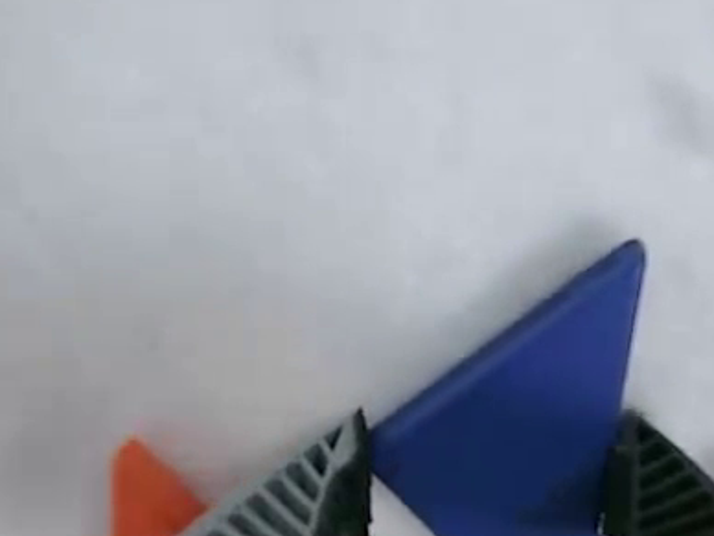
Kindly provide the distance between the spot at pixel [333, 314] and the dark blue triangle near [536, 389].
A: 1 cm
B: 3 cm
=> B
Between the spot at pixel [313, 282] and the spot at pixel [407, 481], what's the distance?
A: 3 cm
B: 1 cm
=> A
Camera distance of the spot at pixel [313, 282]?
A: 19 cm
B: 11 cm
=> B
